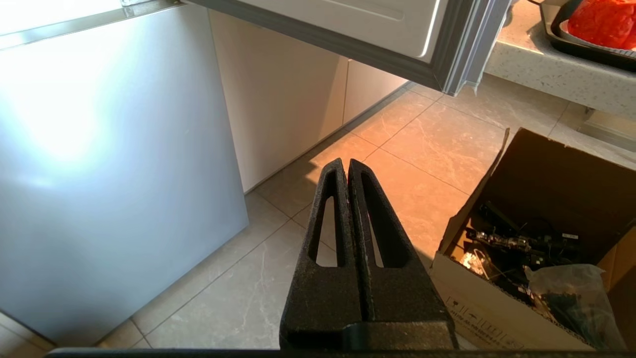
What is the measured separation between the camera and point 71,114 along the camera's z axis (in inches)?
22.21

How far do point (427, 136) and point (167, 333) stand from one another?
1337 mm

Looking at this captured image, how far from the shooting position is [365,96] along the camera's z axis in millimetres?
1490

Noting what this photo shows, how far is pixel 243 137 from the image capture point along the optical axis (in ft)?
3.315

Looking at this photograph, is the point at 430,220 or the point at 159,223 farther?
the point at 430,220

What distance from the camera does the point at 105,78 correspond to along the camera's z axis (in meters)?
0.579

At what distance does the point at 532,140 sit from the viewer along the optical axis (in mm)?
957

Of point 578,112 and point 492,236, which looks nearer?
point 492,236

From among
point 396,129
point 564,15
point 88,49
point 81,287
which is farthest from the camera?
point 396,129

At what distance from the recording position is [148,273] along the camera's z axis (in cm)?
89.3

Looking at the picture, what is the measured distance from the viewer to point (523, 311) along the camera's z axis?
0.634 metres

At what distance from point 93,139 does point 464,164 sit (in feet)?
4.456

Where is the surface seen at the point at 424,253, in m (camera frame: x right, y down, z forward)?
(0.364, 0.261, 1.094)

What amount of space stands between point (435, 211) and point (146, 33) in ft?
3.539

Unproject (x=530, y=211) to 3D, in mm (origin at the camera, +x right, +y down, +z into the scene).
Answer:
(711, 112, 1052)

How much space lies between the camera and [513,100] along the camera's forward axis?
180.3cm

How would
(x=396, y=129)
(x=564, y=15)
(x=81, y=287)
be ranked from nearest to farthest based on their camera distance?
1. (x=564, y=15)
2. (x=81, y=287)
3. (x=396, y=129)

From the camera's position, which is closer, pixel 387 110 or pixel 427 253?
pixel 427 253

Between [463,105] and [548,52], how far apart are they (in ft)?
4.902

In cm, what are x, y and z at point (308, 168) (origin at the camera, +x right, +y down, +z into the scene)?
(-4.4, -3.9, 138.1)

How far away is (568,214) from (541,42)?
829 mm

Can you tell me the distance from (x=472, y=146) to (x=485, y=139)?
92mm

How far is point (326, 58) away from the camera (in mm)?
1129
